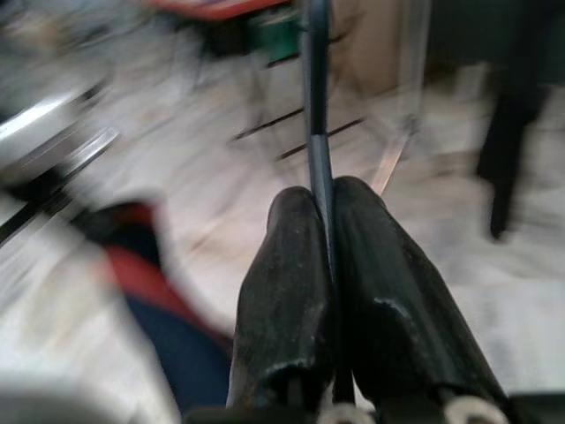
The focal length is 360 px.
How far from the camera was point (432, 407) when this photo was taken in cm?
6.6

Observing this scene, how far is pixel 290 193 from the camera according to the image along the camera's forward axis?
0.08 meters

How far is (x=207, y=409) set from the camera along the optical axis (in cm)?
6.7

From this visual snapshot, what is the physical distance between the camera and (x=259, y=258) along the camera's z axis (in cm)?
7.4

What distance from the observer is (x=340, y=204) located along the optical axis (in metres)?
0.08

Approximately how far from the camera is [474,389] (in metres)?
0.07
